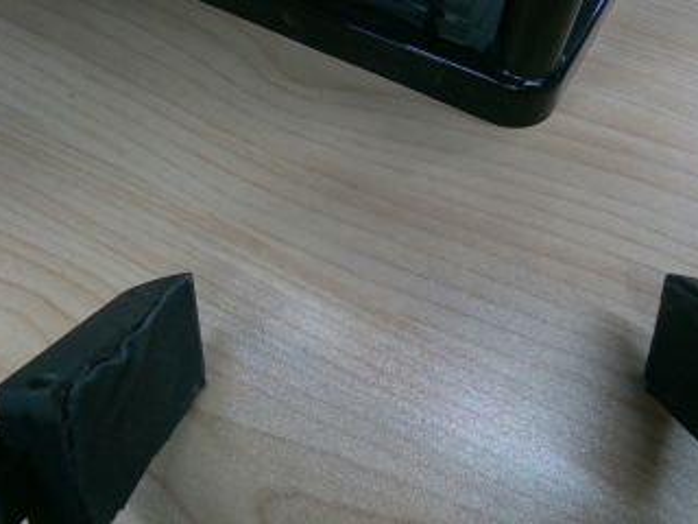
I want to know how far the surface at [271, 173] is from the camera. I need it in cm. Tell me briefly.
The depth of the surface at [271, 173] is 12 cm.
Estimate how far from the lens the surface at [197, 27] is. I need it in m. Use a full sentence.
From the viewpoint of this photo, the surface at [197, 27] is 0.15 m away.
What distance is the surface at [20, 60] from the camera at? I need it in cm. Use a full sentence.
Looking through the camera, the surface at [20, 60] is about 14 cm away.
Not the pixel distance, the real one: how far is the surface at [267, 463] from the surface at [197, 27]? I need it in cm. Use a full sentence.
The direct distance between the surface at [267, 463] and the surface at [197, 27] works out to 13 cm.
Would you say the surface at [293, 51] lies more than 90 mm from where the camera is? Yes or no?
yes
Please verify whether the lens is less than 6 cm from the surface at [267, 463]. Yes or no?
no
